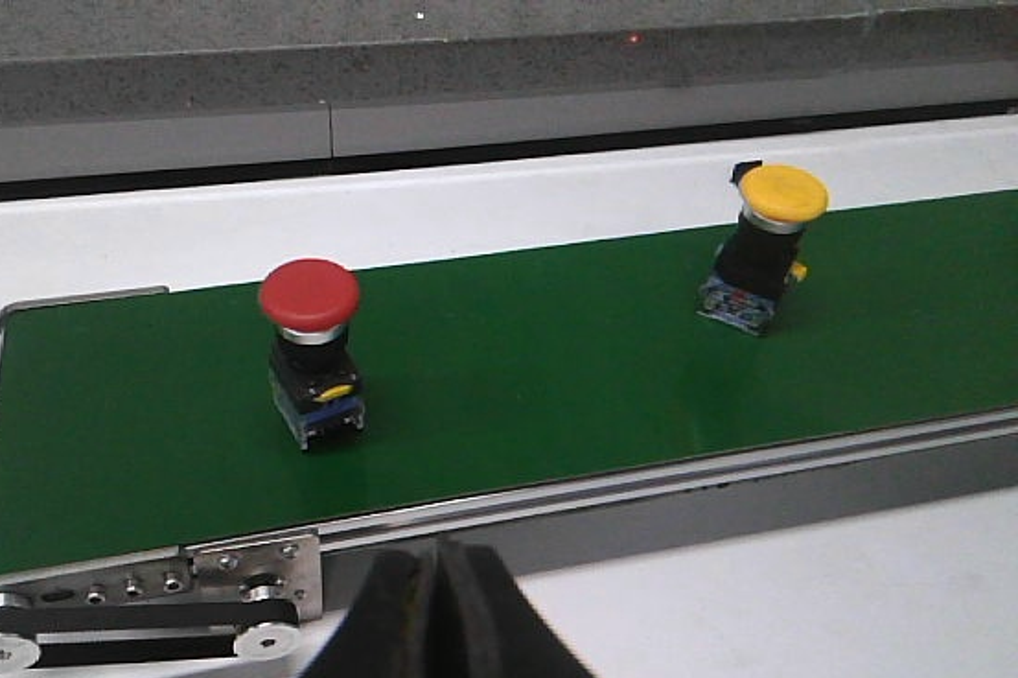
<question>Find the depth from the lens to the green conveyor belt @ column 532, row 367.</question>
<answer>The estimated depth of the green conveyor belt @ column 532, row 367 from the camera is 42.4 cm.</answer>
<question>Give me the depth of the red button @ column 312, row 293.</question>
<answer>The camera sees the red button @ column 312, row 293 at a depth of 33.4 cm.</answer>
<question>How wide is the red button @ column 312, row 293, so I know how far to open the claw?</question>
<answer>Width-wise, the red button @ column 312, row 293 comes in at 3.6 cm.</answer>
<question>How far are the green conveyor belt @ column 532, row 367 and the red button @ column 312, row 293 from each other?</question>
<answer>The distance of the green conveyor belt @ column 532, row 367 from the red button @ column 312, row 293 is about 13.1 cm.</answer>
